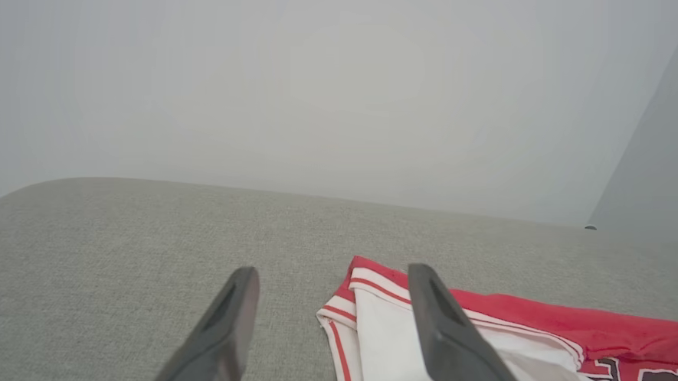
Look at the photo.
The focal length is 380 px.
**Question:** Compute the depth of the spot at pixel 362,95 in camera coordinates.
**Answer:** approx. 60.4 cm

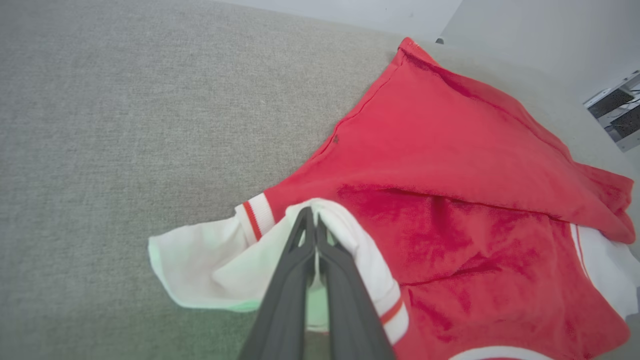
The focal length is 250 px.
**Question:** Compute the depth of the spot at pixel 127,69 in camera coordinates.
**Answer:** approx. 19.3 cm

